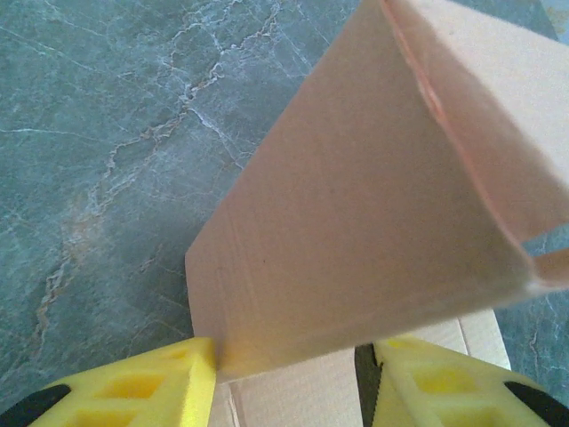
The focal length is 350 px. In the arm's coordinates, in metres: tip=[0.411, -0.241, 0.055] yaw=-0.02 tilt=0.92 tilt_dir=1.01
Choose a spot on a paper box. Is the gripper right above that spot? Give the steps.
Paper box: pixel (356, 204)
Going straight down, the gripper lands at: (225, 338)
Offset right in the image ≈ -0.015 m (measured in the arm's xy plane; from this camera angle, the point appears right of the landing spot)
Offset up in the image ≈ 0.023 m
Image right, in the arm's axes = (cos(yaw), sin(yaw)) = (cos(-0.02), sin(-0.02)) = (1.000, -0.020)
Image up, in the arm's axes = (-sin(yaw), cos(yaw)) = (0.020, 1.000)
Move = offset right · image right + offset up · image up = -0.015 · (1.000, -0.020) + 0.023 · (0.020, 1.000) = (-0.015, 0.023) m
New position = tip + move = (0.411, -0.241) + (-0.015, 0.023) = (0.396, -0.218) m
Length of the move = √((-0.015)² + 0.023²) = 0.027 m
Lined up (within 0.02 m)? 0.027 ≥ 0.02, so no
